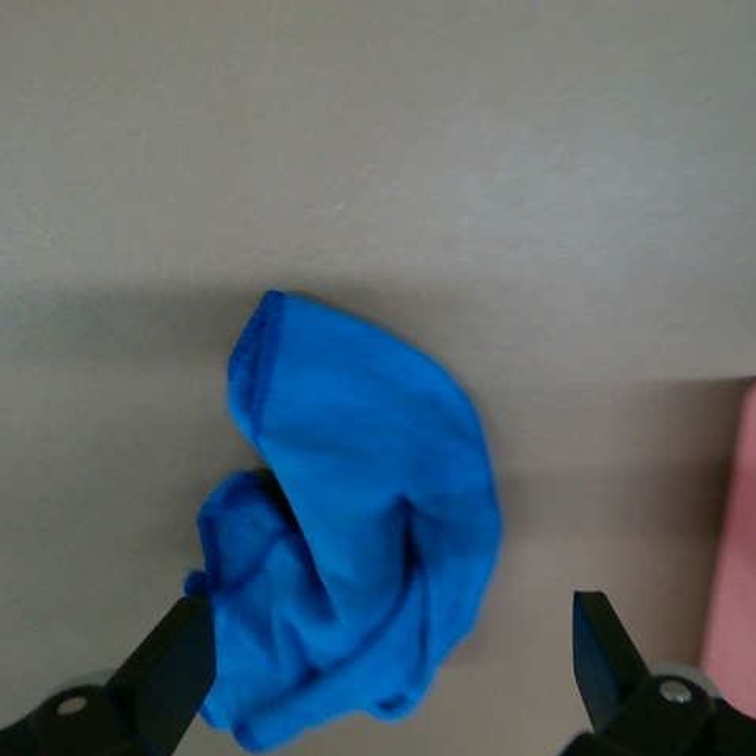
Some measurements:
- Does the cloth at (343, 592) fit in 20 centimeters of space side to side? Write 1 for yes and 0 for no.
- 1
